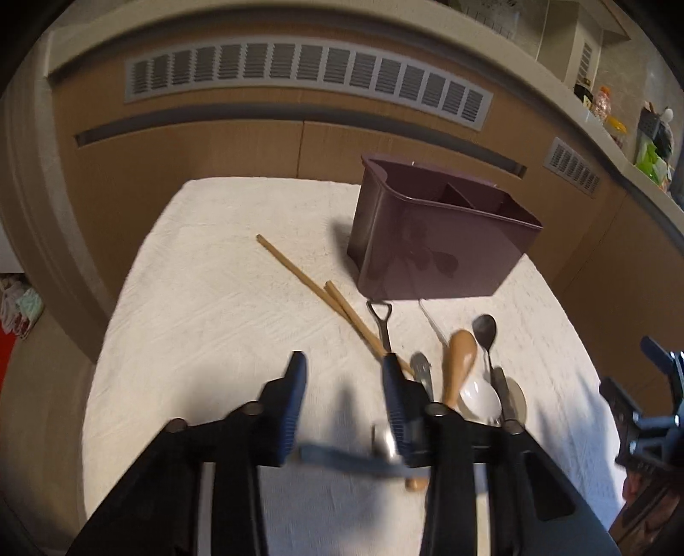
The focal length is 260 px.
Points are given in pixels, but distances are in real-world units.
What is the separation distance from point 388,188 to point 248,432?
160 mm

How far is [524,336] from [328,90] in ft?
1.321

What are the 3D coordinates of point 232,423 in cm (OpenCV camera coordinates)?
(-3.4, 4.0, 6.7)

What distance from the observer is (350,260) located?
0.269 meters

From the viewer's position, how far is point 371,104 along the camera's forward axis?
311 millimetres

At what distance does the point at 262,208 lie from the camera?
306mm

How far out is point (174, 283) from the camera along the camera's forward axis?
20.2 centimetres

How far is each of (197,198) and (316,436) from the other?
1.038 ft

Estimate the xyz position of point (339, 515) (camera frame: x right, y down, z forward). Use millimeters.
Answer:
(-2, 133, 113)

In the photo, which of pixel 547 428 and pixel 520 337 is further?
pixel 520 337

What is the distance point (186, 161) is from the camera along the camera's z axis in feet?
1.074

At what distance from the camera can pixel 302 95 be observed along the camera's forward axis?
0.291 metres

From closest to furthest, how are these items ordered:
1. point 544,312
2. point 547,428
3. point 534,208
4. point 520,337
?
point 547,428 → point 520,337 → point 544,312 → point 534,208

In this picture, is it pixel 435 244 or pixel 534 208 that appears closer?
pixel 435 244

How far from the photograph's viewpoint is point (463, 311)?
0.251 meters

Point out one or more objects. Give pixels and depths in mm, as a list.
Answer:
- bin [431,240]: 190 mm
- cloth [205,299]: 200 mm
- chopsticks [334,295]: 226 mm

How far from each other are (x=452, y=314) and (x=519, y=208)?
5.77 inches

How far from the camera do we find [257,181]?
0.357m
